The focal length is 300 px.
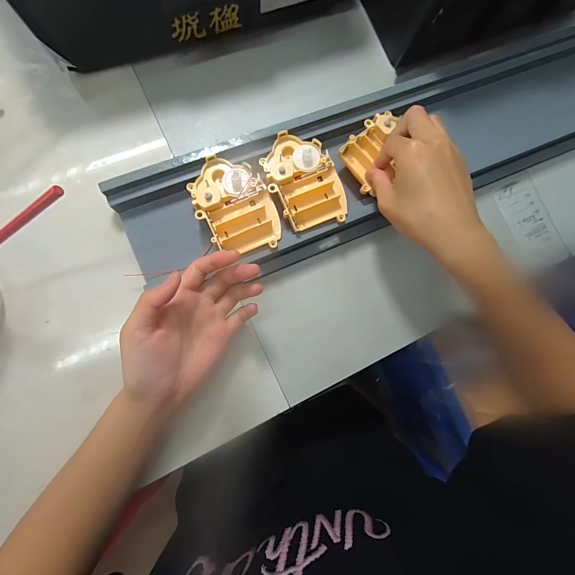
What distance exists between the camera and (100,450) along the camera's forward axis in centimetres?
24.1

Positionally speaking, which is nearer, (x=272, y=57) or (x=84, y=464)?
(x=84, y=464)

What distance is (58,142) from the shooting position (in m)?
0.319

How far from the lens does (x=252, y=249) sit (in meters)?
0.293

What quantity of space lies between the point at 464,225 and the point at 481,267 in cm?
4.1

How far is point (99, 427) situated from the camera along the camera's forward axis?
243mm

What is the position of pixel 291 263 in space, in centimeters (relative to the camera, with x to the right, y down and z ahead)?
(0.4, -2.6, 33.2)

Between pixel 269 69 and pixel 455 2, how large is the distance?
20.0 centimetres

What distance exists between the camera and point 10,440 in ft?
0.937

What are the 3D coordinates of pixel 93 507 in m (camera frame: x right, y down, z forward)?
(-0.155, 0.176, 0.242)

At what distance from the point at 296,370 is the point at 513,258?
1.015ft

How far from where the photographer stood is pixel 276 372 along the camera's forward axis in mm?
325

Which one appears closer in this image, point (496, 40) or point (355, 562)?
point (496, 40)

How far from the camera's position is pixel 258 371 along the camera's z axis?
0.322m

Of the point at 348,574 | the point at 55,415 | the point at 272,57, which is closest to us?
the point at 55,415

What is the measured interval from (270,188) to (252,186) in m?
0.019

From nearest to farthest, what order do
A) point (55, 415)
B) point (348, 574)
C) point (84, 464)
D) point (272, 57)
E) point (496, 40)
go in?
point (84, 464) → point (55, 415) → point (272, 57) → point (496, 40) → point (348, 574)

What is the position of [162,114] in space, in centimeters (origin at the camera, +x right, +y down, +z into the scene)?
(-14.1, -19.4, 34.0)

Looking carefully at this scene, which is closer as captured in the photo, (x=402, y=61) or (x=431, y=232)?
(x=431, y=232)

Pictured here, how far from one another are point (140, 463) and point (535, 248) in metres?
0.494

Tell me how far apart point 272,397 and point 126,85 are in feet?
1.236

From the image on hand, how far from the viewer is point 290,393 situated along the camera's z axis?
0.323 meters

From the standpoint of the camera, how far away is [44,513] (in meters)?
0.236
